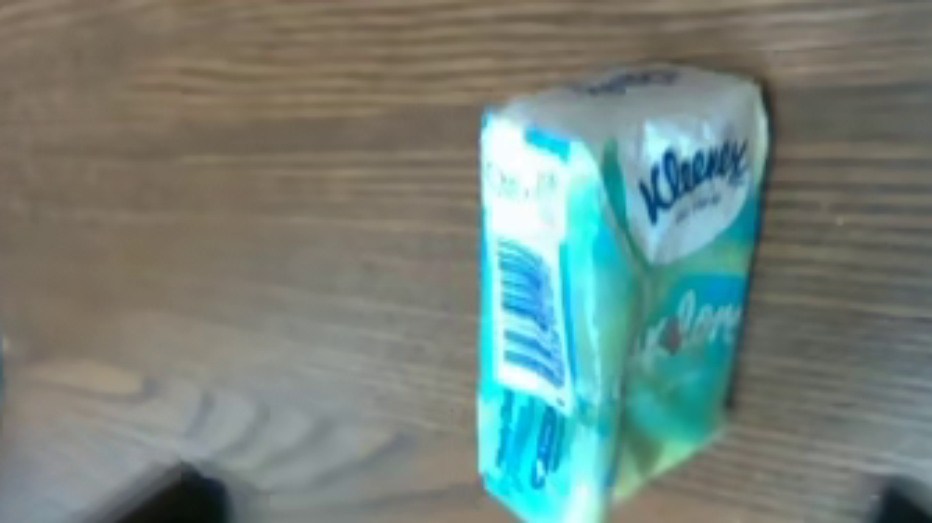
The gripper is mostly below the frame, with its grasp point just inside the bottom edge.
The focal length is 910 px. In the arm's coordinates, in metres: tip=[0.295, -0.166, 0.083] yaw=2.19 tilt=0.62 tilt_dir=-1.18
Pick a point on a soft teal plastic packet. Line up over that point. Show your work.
Soft teal plastic packet: pixel (621, 154)
Spot straight below the gripper: (818, 256)
Error right in the picture ≈ -0.016 m
Error up in the picture ≈ 0.027 m
Picture right, in the arm's axes = (cos(yaw), sin(yaw)) = (cos(2.19), sin(2.19)) = (-0.580, 0.814)
Picture up, in the arm's axes = (-sin(yaw), cos(yaw)) = (-0.814, -0.580)
Move = error right · picture right + error up · picture up = -0.016 · (-0.580, 0.814) + 0.027 · (-0.814, -0.580) = (-0.013, -0.029) m
Target = tip + move = (0.295, -0.166) + (-0.013, -0.029) = (0.282, -0.195) m
Length of the move = √((-0.013)² + (-0.029)²) = 0.032 m
Lined up already (within 0.02 m)? 0.032 ≥ 0.02, so no
